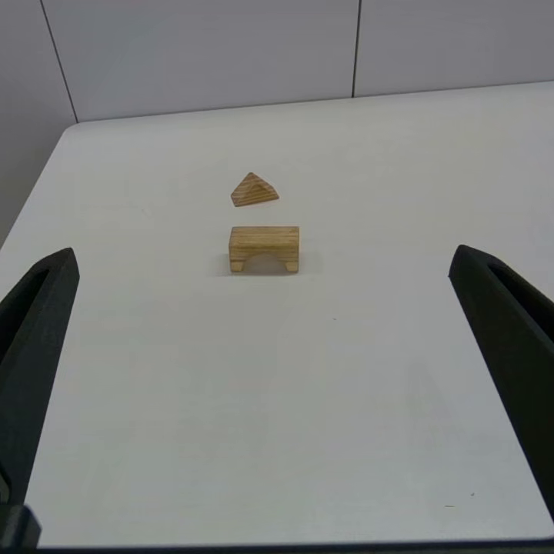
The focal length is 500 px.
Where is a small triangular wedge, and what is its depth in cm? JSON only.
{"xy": [253, 190], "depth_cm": 52.3}
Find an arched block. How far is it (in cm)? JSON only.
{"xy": [265, 249], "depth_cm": 42.4}
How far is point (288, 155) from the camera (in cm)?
59.6
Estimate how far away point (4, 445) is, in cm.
7.9
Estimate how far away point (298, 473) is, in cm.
30.0
